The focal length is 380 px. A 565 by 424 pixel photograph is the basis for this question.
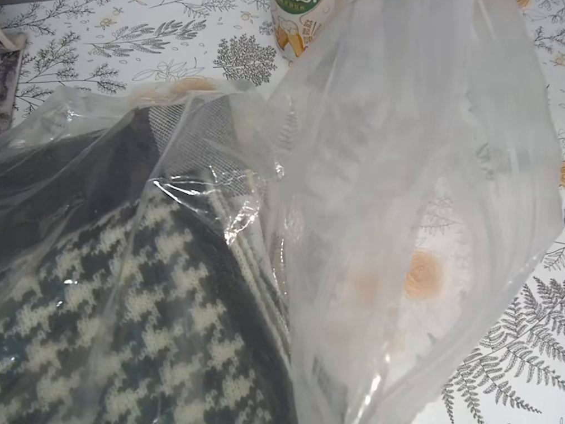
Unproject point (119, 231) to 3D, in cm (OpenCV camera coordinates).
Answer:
(-8.3, 1.1, 21.1)

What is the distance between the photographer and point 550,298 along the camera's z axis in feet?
0.907

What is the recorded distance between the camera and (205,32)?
0.398 m

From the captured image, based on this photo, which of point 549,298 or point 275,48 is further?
point 275,48

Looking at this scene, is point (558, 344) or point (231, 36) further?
point (231, 36)

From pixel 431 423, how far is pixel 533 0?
429 millimetres

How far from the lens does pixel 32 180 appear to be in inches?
9.78

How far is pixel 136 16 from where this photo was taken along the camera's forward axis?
408 mm

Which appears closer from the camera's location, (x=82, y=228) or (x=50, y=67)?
(x=82, y=228)

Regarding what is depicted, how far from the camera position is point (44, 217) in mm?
227

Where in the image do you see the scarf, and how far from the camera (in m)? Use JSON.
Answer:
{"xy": [25, 379], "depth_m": 0.190}

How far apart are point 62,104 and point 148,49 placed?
0.089 m

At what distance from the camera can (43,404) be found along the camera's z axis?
0.610ft

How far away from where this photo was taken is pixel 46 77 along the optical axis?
0.382 meters

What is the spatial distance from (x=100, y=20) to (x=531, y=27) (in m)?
0.439

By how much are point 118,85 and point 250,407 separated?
11.99 inches

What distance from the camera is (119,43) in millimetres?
395

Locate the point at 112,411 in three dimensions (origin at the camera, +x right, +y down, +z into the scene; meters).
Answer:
(-0.078, 0.089, 0.183)
